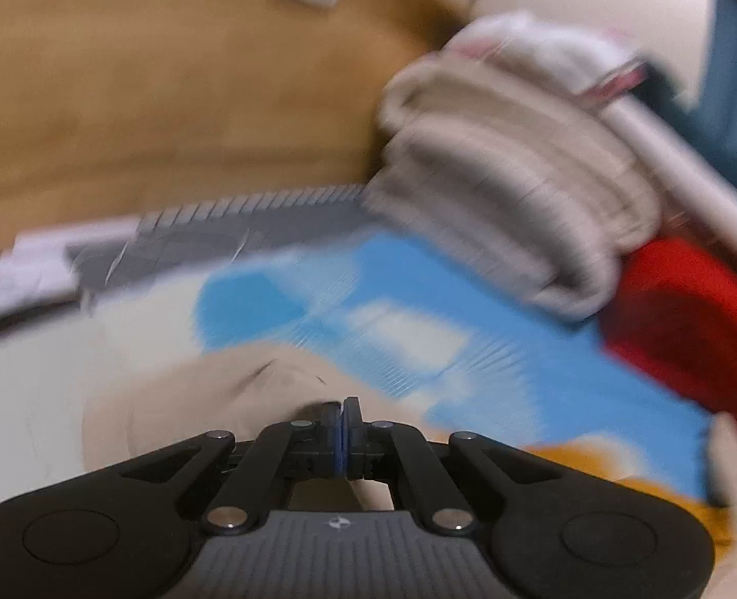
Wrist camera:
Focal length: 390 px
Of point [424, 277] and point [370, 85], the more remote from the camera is point [370, 85].
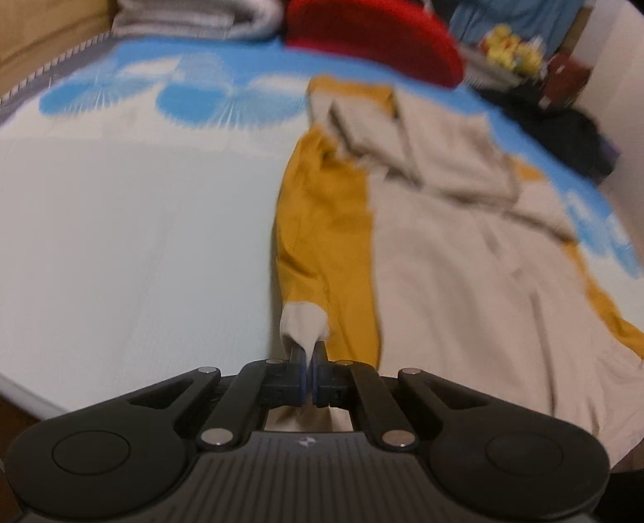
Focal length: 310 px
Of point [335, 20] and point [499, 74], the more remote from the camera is point [499, 74].
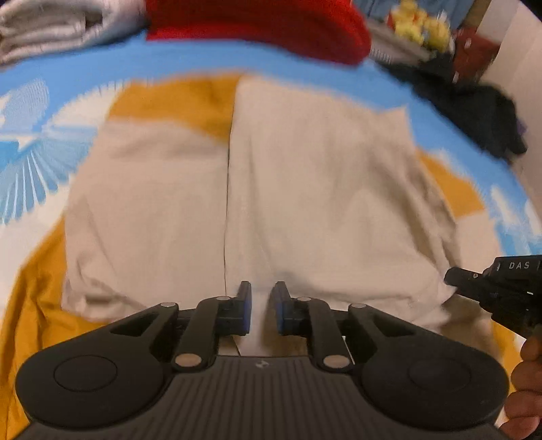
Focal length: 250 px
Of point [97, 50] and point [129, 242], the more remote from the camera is point [97, 50].
